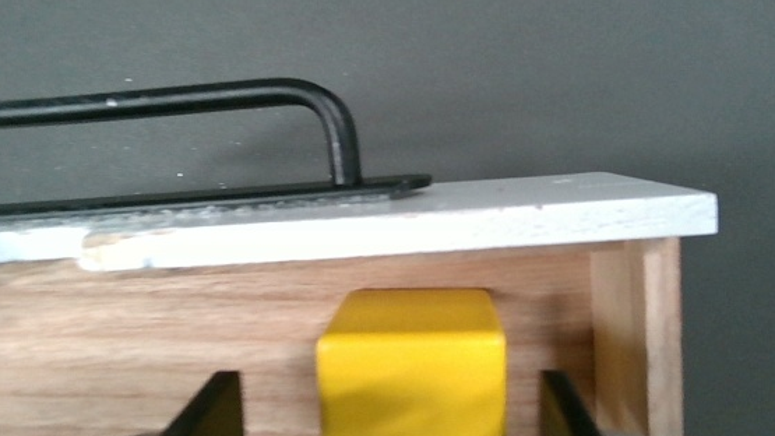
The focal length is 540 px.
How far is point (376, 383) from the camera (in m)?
0.140
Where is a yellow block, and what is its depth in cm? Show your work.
Location: (409, 361)
Edge pixels: (321, 401), (504, 401)
Size in pixels = 504 - 321 = 183 px
True size ≈ 4.8 cm
Distance from the camera = focal length · true size / size in pixels = 540 · 4.8 / 183 = 14.2 cm
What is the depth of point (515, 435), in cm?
18.6
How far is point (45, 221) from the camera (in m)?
0.136
